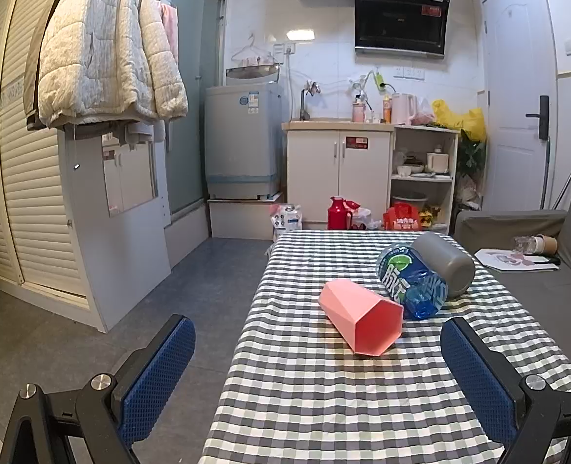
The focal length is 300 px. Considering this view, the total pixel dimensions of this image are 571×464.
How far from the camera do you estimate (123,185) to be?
4.002ft

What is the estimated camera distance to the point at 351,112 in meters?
2.208

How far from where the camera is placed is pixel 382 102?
214.1 cm

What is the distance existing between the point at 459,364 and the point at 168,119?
1.256 meters

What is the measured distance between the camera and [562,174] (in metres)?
1.001

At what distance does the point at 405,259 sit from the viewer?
0.377 m

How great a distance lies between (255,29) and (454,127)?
1.811 meters

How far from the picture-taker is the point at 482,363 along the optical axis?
69mm

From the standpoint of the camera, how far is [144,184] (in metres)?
1.394

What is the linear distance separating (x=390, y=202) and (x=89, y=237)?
1856 mm

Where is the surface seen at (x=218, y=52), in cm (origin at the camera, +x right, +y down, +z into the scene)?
(-59.6, -150.1, 217.1)

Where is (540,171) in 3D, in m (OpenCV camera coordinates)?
(1.403, -0.344, 1.200)

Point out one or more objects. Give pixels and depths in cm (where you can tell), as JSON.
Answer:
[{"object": "grey flask", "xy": [445, 263], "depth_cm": 38.0}, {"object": "checked tablecloth", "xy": [328, 412], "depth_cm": 23.0}, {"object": "pink faceted cup", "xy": [361, 317], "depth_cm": 28.0}, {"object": "blue water bottle", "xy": [414, 287]}]

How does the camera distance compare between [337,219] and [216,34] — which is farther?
[216,34]

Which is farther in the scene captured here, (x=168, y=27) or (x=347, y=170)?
(x=347, y=170)

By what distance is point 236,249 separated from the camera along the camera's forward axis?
6.539 feet

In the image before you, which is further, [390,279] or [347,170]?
[347,170]

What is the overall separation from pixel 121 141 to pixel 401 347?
132.8cm
